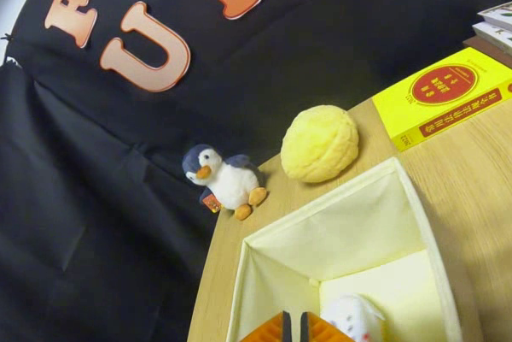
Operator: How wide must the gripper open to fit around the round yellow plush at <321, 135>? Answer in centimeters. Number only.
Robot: 14.0
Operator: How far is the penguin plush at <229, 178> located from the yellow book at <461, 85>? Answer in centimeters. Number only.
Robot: 53.7
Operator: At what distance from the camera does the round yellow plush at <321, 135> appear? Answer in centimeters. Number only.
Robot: 47.8
